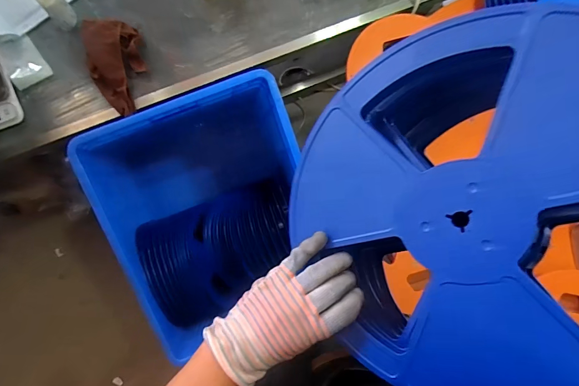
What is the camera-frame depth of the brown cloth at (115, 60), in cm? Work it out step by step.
Opposite edges: (108, 19), (125, 116)
Real span parallel to the image plane ≈ 22.3 cm
Span in the image = √((125 − 108)² + (116 − 19)²) = 98 px
Focal length ≈ 340 px
Depth = focal length × real span ÷ span in the image = 340 × 22.3 ÷ 98 = 77.4 cm
